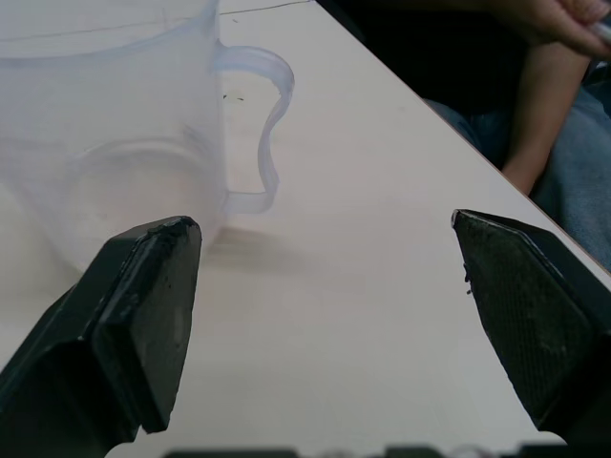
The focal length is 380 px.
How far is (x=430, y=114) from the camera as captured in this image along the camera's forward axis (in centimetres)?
30.3

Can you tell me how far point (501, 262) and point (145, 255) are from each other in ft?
0.234

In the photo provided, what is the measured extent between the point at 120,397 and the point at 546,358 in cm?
7.4

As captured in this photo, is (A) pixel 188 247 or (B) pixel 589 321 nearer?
(B) pixel 589 321

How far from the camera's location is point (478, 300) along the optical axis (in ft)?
0.293

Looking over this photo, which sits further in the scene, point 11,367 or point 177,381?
point 177,381

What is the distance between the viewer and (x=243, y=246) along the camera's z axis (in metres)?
0.188

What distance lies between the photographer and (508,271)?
0.076m

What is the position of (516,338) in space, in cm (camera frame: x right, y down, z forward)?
(4.2, 2.2, 7.3)

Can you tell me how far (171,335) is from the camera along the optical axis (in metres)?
0.074

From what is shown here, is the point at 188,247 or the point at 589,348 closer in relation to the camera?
the point at 589,348

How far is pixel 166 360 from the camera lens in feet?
0.234

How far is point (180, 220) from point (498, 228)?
0.072 metres

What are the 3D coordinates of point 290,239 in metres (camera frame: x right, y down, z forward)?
(-0.008, 0.007, 0.195)

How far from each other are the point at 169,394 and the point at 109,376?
0.016 meters

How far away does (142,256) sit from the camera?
6.7 cm

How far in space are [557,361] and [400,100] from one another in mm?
280

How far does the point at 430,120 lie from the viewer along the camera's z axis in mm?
296

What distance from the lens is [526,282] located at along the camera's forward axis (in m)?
0.070

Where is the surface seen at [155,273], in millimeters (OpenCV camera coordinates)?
(-27, 9, 67)

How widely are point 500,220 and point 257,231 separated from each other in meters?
0.131
